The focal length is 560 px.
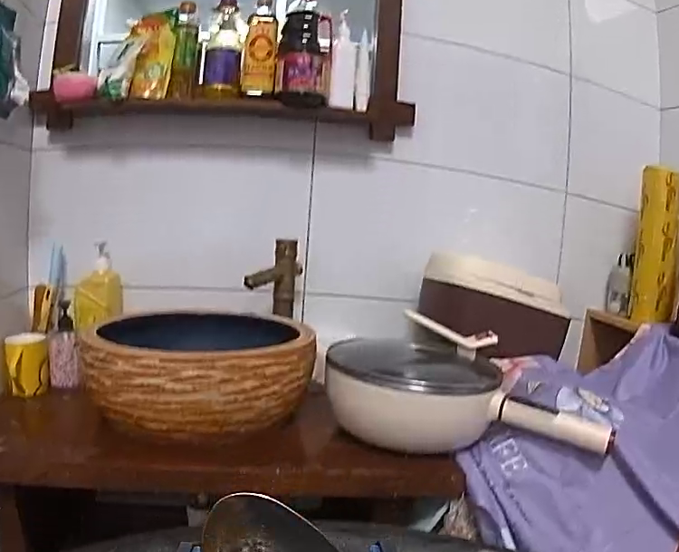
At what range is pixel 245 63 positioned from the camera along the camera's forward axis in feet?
3.35

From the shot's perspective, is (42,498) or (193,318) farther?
(193,318)

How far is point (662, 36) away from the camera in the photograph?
4.050 feet

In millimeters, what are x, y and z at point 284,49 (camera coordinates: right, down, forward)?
(-94, -445, 1014)

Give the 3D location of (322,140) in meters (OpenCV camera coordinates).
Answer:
(-0.030, -0.285, 1.139)

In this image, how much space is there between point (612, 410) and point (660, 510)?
0.610 ft

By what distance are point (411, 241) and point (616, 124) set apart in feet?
2.09

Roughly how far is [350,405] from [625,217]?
0.93 m

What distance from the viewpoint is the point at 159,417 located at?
2.345ft

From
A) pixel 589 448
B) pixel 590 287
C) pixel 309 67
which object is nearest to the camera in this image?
pixel 589 448

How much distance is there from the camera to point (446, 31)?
116.2cm

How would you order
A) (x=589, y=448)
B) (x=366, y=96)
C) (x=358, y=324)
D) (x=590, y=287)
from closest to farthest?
(x=589, y=448)
(x=366, y=96)
(x=358, y=324)
(x=590, y=287)

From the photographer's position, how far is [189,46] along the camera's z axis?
100.5 cm

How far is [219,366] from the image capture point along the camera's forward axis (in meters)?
0.71

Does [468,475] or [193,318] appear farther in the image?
[193,318]

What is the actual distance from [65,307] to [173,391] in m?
0.46

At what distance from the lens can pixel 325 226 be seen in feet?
3.79

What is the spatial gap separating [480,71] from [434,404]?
0.81m

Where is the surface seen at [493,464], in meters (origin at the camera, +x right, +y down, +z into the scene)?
(0.235, 0.270, 0.773)

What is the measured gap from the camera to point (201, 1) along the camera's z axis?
1076 millimetres

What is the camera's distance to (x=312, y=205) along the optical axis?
3.762 ft

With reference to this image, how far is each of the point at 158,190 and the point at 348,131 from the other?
40.4 cm

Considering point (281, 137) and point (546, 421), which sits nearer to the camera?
point (546, 421)
